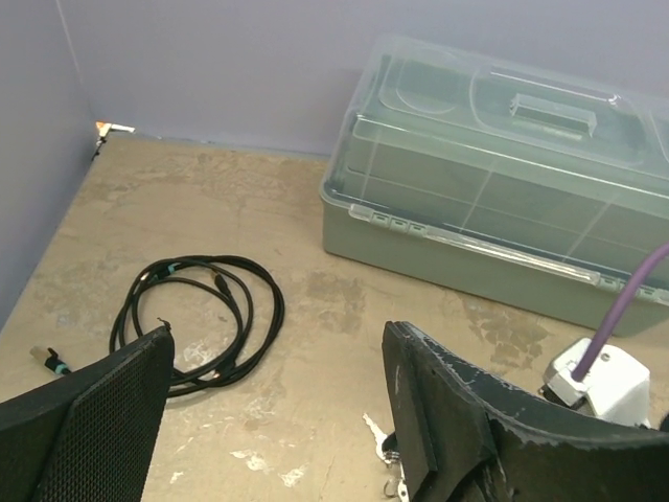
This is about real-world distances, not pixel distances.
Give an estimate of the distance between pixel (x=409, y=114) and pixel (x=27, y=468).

approximately 42.5 cm

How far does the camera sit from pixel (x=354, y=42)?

approximately 59.1 cm

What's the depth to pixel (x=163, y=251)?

approximately 55.4 cm

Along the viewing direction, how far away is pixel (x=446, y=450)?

approximately 8.5 cm

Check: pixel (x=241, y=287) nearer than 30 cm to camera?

no

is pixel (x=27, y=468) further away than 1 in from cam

yes

